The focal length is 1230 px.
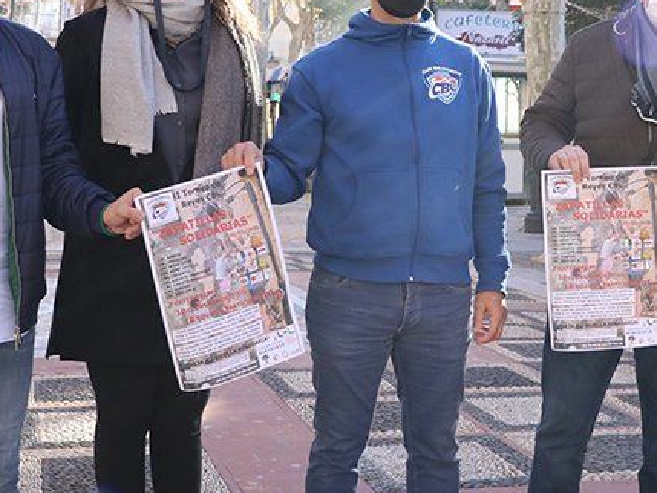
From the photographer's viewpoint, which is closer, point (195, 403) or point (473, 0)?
point (195, 403)

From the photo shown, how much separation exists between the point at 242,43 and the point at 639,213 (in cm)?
124

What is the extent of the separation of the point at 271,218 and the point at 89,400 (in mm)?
3934

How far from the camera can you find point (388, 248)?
344 cm

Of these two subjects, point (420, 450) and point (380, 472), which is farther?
point (380, 472)

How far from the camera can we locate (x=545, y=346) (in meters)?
3.80

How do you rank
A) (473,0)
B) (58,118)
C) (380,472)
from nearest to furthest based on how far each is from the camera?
(58,118), (380,472), (473,0)

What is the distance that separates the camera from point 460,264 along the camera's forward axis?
11.7 ft

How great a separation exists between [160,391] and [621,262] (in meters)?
1.37

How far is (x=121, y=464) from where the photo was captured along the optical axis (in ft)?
11.2

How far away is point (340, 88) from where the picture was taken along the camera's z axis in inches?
137

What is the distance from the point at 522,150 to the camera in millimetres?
3902

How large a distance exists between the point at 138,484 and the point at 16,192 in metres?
0.89

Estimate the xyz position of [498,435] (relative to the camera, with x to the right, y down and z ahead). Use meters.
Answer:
(0.87, 0.97, 6.26)

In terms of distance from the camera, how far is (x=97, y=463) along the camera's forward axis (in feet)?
11.3

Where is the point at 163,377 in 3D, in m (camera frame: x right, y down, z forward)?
(-0.46, 0.36, 3.40)

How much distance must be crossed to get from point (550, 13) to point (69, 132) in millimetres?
11744

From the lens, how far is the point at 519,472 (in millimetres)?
5515

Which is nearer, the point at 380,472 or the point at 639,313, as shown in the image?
the point at 639,313

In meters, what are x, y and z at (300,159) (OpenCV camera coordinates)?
(-0.08, -0.24, 3.49)

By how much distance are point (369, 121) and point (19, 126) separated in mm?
948

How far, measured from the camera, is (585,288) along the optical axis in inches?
141

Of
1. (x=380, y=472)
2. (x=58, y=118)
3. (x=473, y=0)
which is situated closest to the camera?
(x=58, y=118)
